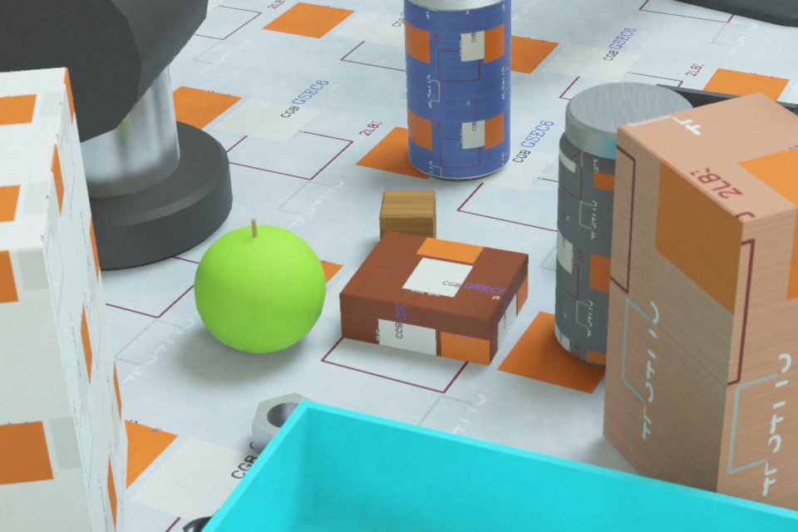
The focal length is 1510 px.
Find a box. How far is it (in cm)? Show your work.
Position in the image: (435, 297)
Edge pixels: (350, 280), (518, 311)
Apparent size = √((518 - 350)² + (311 - 280)²) = 171 px
True size ≈ 9.3 cm
Depth = focal length × true size / apparent size = 1510 × 9.3 / 171 = 82.1 cm
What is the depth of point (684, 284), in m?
0.627
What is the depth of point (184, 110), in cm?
106.3
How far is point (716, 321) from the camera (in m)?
0.610
